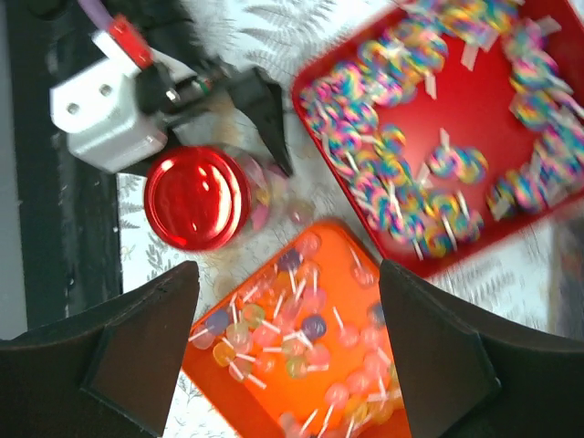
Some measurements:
How much farther from the camera is the spot at <417, 411> than the spot at <109, 410>, in millimetres? Return JSON. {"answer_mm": 27}
How much farther from the camera is the spot at <326, 214> than the spot at <140, 110>, in millimetres? Return JSON. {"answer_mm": 159}
How much farther from the camera is the spot at <564, 320> than the spot at <100, 392>, in millimetres? Return JSON. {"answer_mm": 221}
